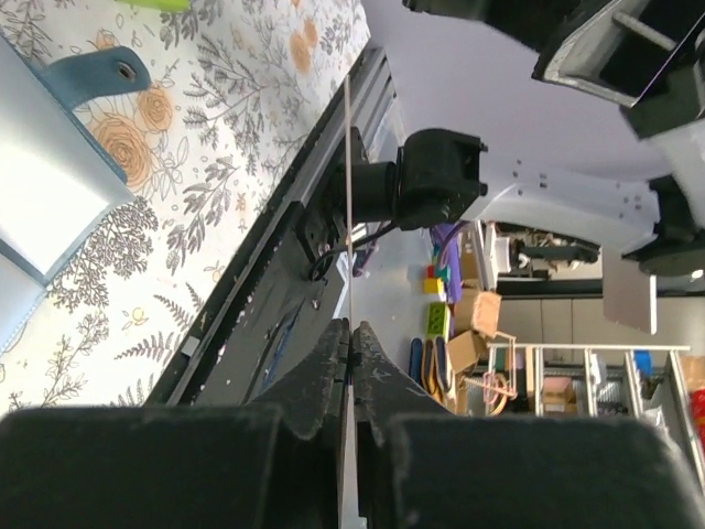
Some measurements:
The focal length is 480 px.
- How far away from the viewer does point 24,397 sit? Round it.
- That's 21 cm.
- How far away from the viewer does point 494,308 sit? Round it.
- That's 343 cm.
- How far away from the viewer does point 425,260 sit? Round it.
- That's 88 cm.
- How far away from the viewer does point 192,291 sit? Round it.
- That's 31 cm.
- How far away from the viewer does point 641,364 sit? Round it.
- That's 393 cm.
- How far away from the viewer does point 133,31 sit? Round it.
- That's 28 cm.
